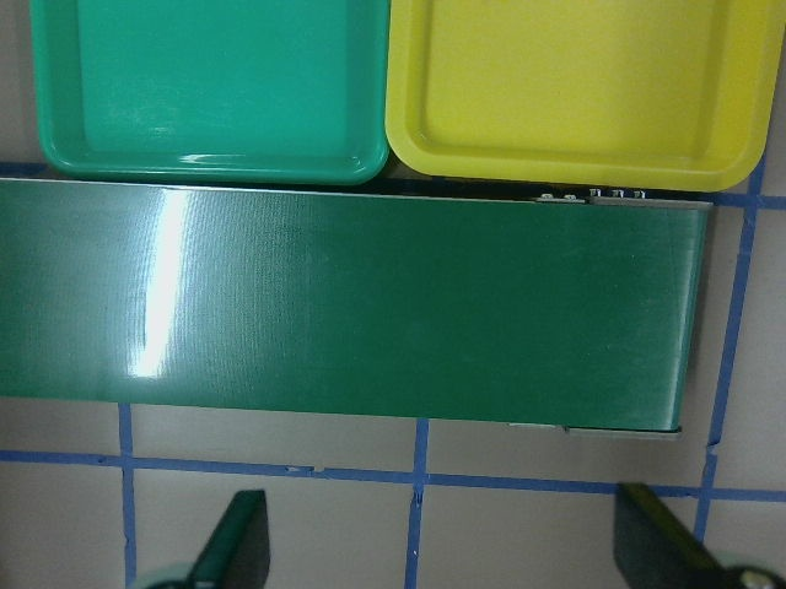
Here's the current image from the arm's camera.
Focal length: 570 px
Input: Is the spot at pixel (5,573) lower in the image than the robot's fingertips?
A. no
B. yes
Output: B.
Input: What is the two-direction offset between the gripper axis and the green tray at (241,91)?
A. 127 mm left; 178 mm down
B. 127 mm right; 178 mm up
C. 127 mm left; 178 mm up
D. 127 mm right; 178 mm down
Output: C.
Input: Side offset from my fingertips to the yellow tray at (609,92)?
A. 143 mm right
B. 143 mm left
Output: A.
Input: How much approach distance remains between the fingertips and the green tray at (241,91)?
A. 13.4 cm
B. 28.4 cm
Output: B.
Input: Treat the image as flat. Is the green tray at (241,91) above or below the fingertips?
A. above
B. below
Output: A.
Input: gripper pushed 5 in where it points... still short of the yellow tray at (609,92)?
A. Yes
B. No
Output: A.
